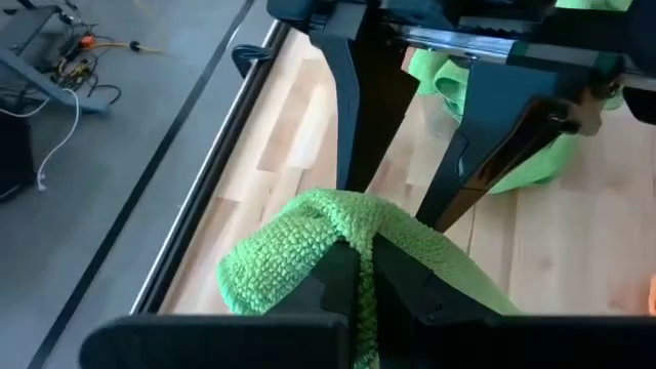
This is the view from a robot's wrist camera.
1. Point (230, 87) and point (556, 17): which of them is farther from the lens?
Point (230, 87)
2. Point (83, 182): more than 0.9 metres from the lens or not? Answer yes or no.
Yes
3. Find out if point (157, 23) is farther than 2 metres from the camera
Answer yes or no.
Yes
4. From this vantage point, how far off is point (576, 72) (metres)?
0.09 metres
5. depth from camera for point (454, 219)
[metres]
0.13 metres
6. Estimate the camera's range to point (88, 145). [metres]
1.94 metres
